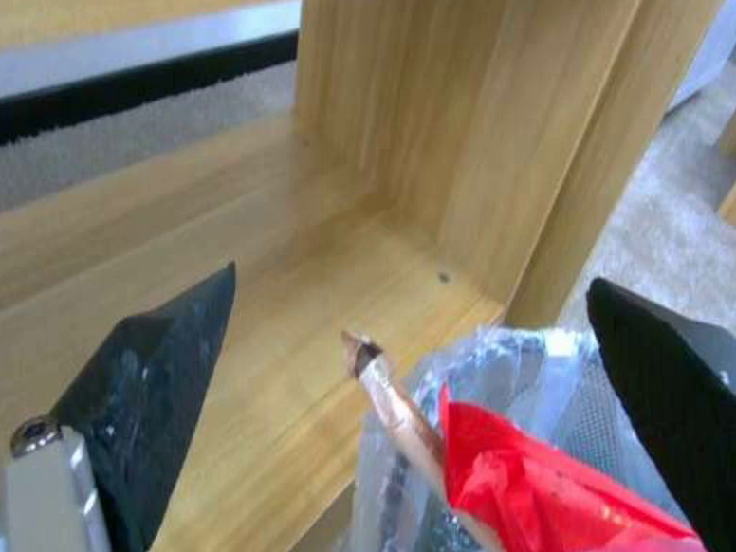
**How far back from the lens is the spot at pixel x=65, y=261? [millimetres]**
Somewhere near 458 mm.

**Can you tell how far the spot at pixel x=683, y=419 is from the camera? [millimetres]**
91 mm from the camera.

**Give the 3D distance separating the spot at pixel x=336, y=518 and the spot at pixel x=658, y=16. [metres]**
I get 0.467 m.

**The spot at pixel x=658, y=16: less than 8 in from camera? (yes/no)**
No

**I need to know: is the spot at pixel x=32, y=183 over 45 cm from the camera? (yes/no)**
Yes

